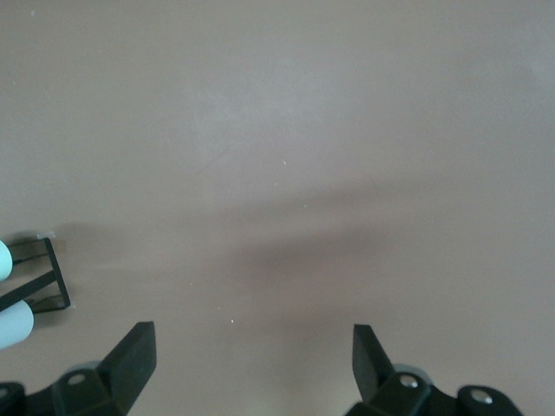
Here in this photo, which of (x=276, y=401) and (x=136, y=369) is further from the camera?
(x=276, y=401)

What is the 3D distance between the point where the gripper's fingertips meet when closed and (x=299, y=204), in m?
0.409

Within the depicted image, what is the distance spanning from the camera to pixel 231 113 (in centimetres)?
53.8

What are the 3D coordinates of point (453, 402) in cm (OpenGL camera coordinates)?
(5.3, -5.9, -10.1)

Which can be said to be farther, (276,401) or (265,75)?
(276,401)

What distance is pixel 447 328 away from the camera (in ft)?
1.981

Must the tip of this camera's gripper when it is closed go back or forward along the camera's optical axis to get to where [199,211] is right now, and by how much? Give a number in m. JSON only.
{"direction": "forward", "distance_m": 0.404}

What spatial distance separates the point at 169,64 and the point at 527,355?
31.76 inches

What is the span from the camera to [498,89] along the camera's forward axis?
0.527 meters

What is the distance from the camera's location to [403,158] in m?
0.549

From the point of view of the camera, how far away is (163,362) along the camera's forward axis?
2.041 feet

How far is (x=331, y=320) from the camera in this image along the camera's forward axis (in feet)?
1.978

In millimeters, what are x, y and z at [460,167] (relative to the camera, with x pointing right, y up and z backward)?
(299, 69, -551)

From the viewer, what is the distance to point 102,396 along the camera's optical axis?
0.345 feet

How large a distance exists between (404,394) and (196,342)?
58.1 centimetres

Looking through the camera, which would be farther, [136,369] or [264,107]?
[264,107]

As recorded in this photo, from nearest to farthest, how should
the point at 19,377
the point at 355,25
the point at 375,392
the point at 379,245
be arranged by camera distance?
the point at 375,392 → the point at 355,25 → the point at 379,245 → the point at 19,377

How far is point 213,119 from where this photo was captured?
540 mm

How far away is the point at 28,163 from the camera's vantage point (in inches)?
21.84

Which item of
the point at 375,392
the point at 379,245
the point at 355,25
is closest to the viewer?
the point at 375,392

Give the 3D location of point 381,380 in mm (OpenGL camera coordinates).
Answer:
(35, -58, -112)

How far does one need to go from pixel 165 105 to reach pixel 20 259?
0.375m

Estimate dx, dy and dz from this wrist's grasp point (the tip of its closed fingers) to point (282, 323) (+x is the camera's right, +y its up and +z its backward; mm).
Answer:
(15, -147, -441)

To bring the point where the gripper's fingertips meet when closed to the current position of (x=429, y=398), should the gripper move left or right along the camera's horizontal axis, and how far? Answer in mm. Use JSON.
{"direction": "right", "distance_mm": 56}

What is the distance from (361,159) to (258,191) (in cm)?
17.6

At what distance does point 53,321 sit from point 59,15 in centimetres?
51.9

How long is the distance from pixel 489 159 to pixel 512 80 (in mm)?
125
